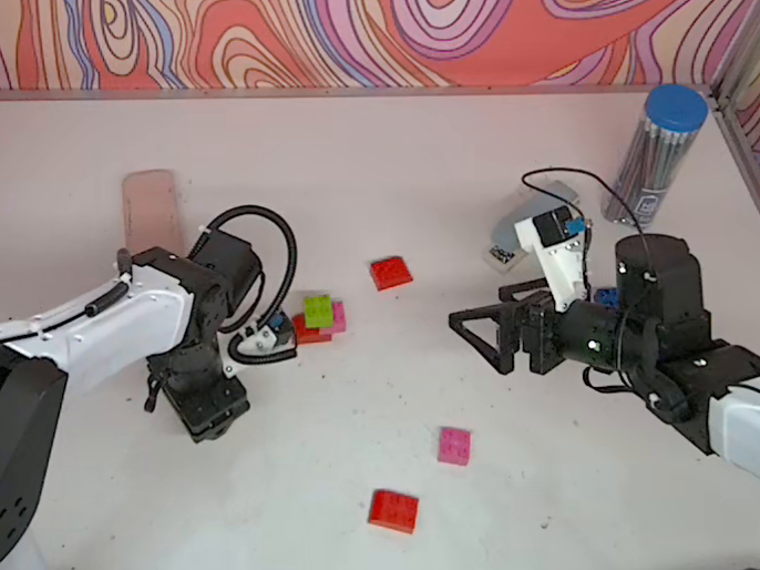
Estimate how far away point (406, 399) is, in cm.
92.2
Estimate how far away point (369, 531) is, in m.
0.840
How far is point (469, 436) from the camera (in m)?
0.889
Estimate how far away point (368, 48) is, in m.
1.216
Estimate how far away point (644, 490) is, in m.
0.849
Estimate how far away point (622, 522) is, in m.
0.851
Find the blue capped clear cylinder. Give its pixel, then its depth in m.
(676, 112), 0.929 m
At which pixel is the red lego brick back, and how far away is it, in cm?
(389, 273), 100.4 cm
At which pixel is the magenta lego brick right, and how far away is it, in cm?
(456, 446), 87.4 cm
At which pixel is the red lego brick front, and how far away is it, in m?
(398, 511), 0.831 m
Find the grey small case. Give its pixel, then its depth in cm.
(496, 257), 102.9 cm
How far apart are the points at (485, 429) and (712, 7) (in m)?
0.696
